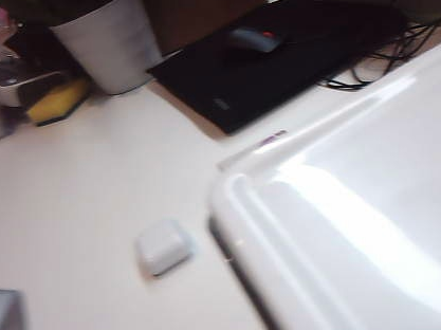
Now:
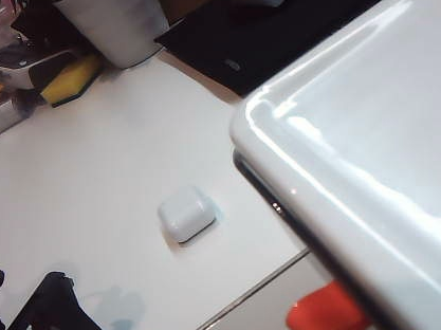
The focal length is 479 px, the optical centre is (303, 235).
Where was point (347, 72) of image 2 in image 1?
[319, 153]
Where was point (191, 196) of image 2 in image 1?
[169, 230]
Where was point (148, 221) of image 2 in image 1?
[123, 251]
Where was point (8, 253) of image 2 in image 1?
out of view
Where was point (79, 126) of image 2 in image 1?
[63, 148]
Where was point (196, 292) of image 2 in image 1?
[165, 327]
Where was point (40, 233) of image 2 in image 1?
[12, 254]
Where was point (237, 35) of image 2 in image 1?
[227, 75]
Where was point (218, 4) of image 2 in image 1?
[211, 43]
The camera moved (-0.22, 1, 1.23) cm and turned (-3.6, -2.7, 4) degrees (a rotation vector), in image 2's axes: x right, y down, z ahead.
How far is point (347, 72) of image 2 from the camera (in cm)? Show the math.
In image 1: (319, 153)
Lens distortion: small
With the camera's turn undone = (319, 153) rotated by (3.6, 2.7, -4) degrees = (335, 120)
Shift in y = 120 - 72 = 48 px
Pixels from centre = 120 - 235 = -115 px
Depth = (focal length * move down - pixels from centre * move ahead) / shift = (479 * 1 - (-115) * 1.23) / 48 = (479 - (-141.45)) / 48 = 620.45 / 48 = 12.9 cm
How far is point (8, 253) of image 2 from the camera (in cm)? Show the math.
In image 1: out of view, so can't triangulate
Depth ~ 53.2 cm
